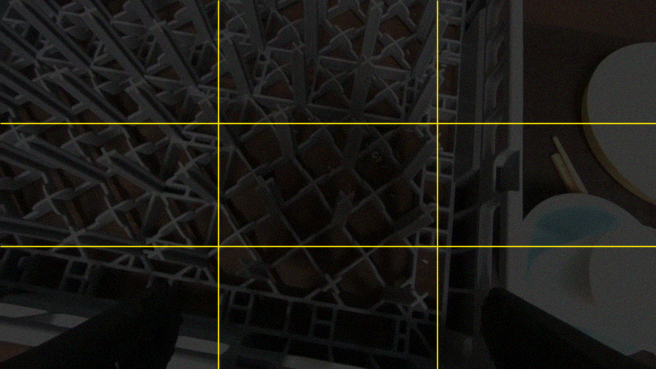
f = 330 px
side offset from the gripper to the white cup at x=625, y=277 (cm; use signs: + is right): 18.3
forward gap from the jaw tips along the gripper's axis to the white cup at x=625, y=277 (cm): 8.8
